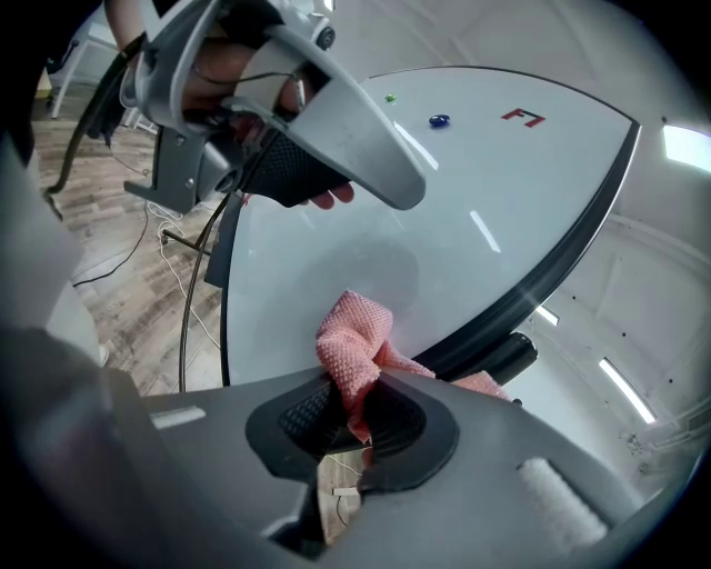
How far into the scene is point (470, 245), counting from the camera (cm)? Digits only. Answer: 11.3
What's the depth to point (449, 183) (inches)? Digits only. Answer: 5.5
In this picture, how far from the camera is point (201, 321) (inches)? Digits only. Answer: 33.4
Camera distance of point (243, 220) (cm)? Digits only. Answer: 41.4
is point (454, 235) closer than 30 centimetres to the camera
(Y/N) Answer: Y
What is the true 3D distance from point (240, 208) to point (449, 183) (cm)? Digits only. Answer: 62.7
